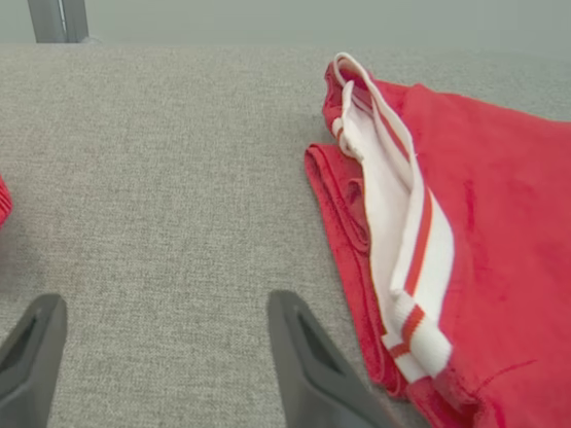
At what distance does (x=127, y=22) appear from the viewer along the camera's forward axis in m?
0.616

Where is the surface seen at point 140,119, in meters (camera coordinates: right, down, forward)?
(-0.075, -0.050, 0.261)

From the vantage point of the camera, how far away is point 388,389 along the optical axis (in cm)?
16.7

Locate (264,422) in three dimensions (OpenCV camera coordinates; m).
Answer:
(-0.005, 0.064, 0.152)

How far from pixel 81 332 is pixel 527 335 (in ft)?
0.454

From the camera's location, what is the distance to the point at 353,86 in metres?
0.236

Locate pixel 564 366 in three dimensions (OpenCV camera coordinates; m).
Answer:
(0.077, 0.044, 0.160)

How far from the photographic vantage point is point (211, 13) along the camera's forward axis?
623mm

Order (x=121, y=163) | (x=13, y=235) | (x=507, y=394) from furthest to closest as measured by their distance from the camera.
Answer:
(x=121, y=163), (x=13, y=235), (x=507, y=394)

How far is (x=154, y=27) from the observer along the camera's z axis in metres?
0.625

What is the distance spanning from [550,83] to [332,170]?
0.676 feet

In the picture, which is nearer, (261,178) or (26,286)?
(26,286)

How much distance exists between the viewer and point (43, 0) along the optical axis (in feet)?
1.887

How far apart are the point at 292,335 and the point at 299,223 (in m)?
0.124

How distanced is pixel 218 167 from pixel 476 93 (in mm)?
176

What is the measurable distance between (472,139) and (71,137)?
18.3cm

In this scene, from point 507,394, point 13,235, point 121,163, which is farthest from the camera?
point 121,163

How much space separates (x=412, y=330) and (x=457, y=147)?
0.388 feet

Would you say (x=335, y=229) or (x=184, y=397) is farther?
(x=335, y=229)

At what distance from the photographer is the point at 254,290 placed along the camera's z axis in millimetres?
188

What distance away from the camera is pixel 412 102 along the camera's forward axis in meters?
0.252

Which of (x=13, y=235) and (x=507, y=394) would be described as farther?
(x=13, y=235)

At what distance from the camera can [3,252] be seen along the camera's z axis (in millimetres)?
178
